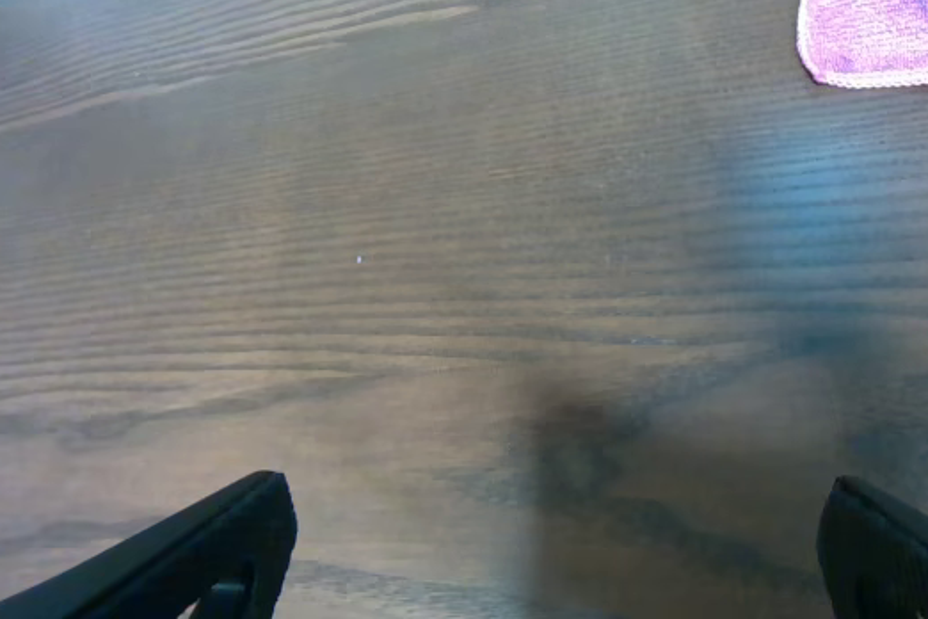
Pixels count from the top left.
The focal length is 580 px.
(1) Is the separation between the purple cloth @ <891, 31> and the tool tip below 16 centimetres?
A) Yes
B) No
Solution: B) No
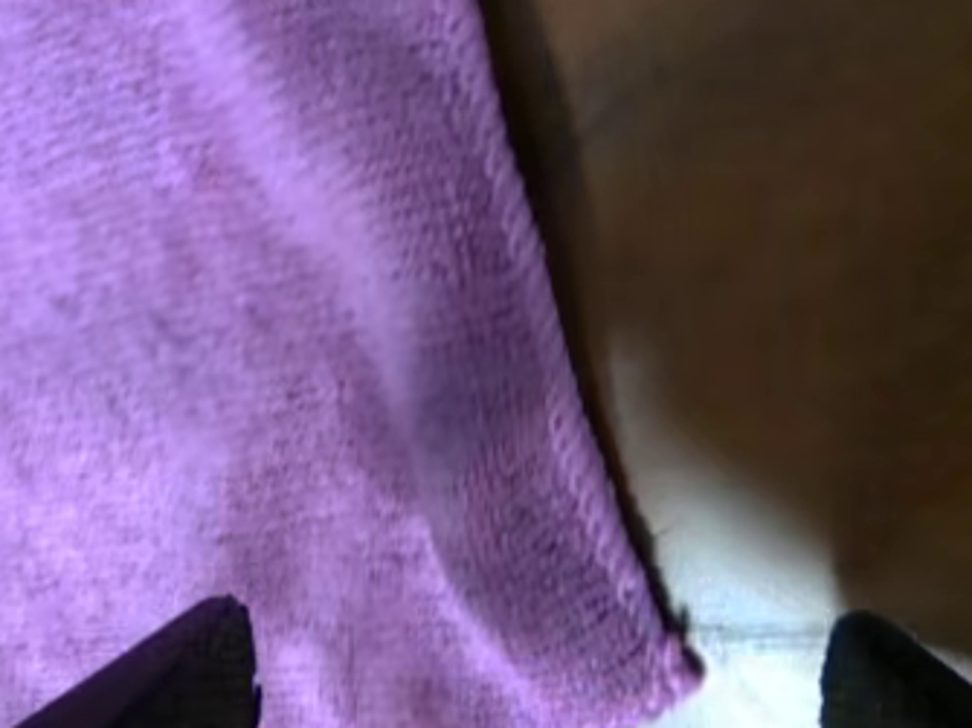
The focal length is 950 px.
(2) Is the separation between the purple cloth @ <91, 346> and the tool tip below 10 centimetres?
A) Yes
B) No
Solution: A) Yes
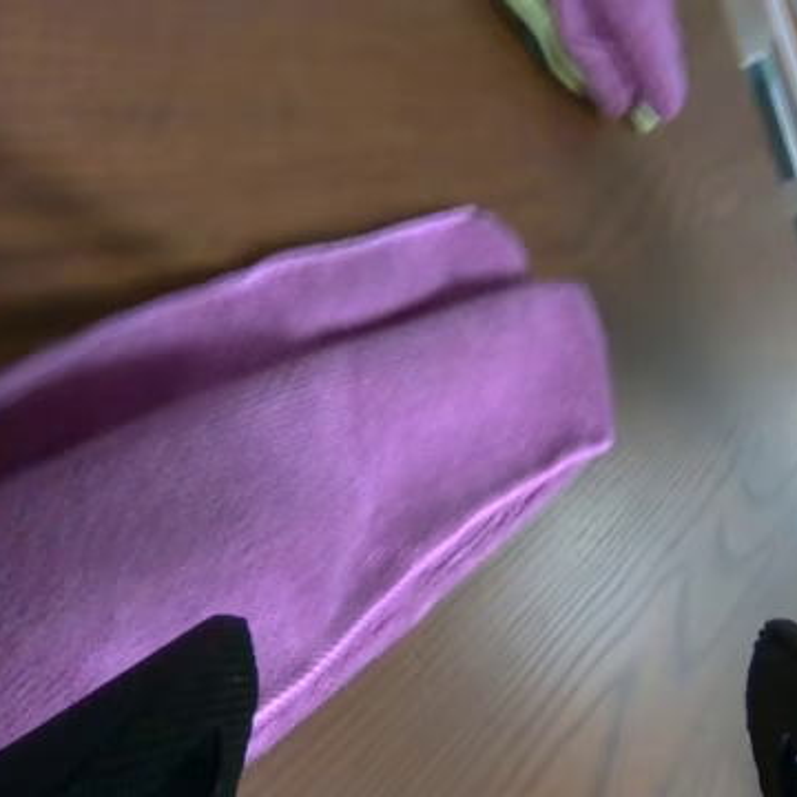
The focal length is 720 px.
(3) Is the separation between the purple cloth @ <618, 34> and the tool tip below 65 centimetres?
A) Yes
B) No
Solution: A) Yes
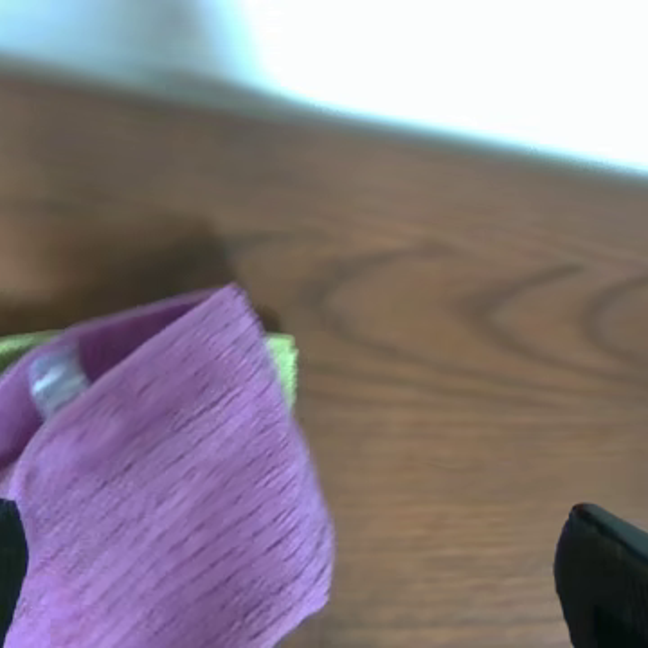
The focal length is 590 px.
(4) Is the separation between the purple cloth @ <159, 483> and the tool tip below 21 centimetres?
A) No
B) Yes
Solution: B) Yes
